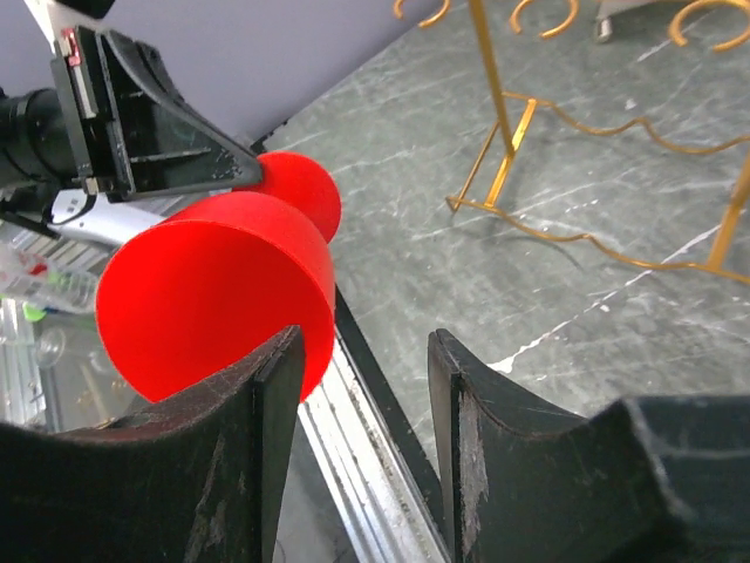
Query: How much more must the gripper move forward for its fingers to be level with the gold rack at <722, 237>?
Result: approx. 9.0 in
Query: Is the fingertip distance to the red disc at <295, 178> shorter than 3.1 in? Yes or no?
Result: no
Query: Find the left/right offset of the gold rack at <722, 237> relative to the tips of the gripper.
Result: right 12.9 in
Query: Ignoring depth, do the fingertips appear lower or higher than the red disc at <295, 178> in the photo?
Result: lower
